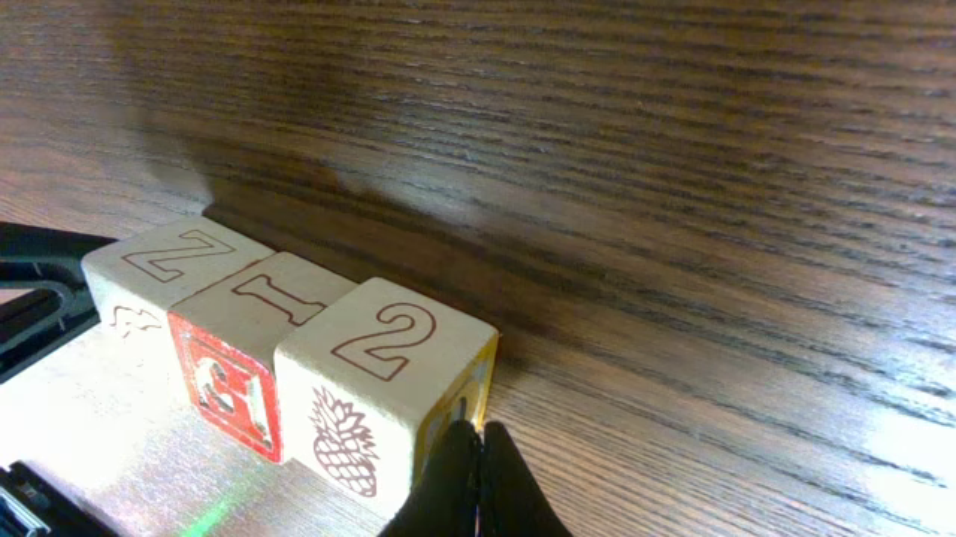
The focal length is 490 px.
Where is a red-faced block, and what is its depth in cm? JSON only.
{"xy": [230, 322], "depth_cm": 9.4}
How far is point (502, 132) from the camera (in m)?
0.080
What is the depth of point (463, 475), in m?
0.071
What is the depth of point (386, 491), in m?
0.085
